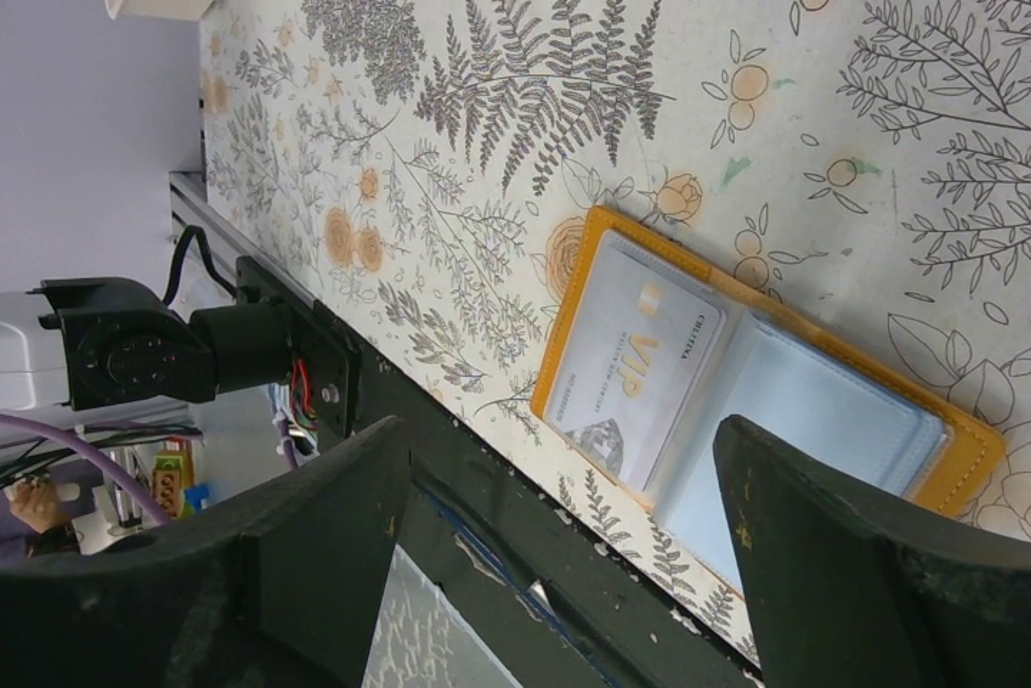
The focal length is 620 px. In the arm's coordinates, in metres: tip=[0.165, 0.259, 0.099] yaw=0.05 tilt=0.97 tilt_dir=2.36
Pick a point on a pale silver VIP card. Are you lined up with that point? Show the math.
Pale silver VIP card: at (646, 326)
Where the gripper would land if it went straight down: (738, 366)
Gap right in the picture ≈ -0.039 m
Gap up in the picture ≈ 0.009 m
Picture right, in the arm's axes = (cos(yaw), sin(yaw)) = (cos(0.05), sin(0.05)) = (0.999, 0.050)
Picture up, in the arm's axes = (-sin(yaw), cos(yaw)) = (-0.050, 0.999)
Move = gap right · picture right + gap up · picture up = -0.039 · (0.999, 0.050) + 0.009 · (-0.050, 0.999) = (-0.039, 0.007) m
Goal = tip + move = (0.165, 0.259) + (-0.039, 0.007) = (0.126, 0.266) m
Distance to move = √((-0.039)² + 0.007²) = 0.040 m
Lined up (within 0.02 m)? 0.040 ≥ 0.02, so no
